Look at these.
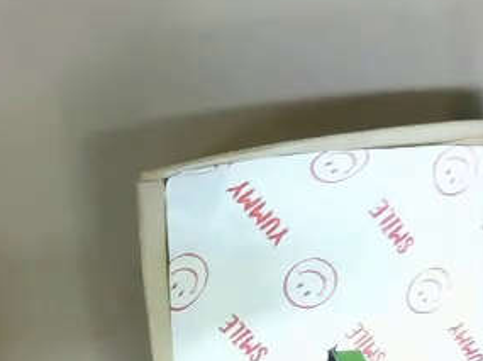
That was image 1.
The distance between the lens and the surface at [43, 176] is 17.2 centimetres.
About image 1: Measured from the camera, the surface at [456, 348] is 21.7 centimetres away.
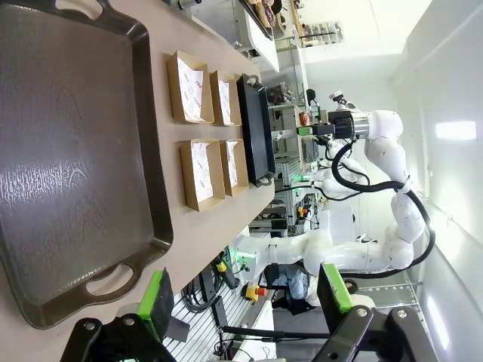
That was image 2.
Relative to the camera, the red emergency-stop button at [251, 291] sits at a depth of 115.4 centimetres.
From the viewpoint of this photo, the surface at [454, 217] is 255.1 centimetres away.
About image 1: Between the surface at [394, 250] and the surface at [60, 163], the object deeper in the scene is the surface at [394, 250].
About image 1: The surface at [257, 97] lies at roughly 17.9 centimetres from the camera.
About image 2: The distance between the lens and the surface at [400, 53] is 345.3 centimetres.
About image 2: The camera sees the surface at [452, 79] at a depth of 228.3 centimetres.
